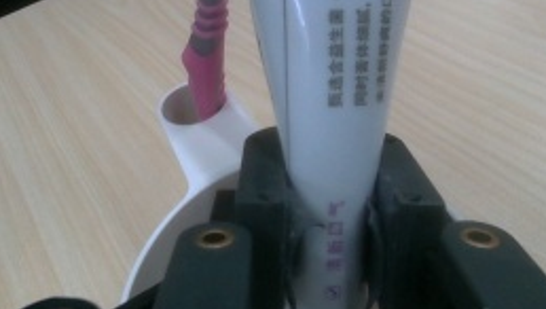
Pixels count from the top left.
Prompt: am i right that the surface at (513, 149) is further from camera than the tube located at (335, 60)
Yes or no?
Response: yes

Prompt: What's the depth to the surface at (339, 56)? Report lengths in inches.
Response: 2.6 inches

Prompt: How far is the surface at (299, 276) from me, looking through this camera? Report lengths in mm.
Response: 87 millimetres

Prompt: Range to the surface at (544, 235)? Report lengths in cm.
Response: 19.6 centimetres

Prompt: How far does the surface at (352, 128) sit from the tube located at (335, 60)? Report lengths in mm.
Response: 12 millimetres

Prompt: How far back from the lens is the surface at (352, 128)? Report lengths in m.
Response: 0.073 metres

